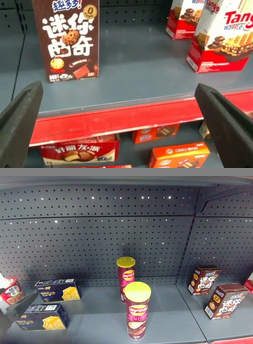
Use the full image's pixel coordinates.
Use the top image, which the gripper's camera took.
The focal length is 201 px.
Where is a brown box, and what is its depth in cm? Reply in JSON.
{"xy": [64, 30], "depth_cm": 25.8}
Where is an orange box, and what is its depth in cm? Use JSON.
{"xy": [178, 157], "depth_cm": 51.2}
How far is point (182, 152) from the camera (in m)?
0.513
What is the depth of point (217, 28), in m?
0.279
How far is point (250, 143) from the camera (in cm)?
7.8
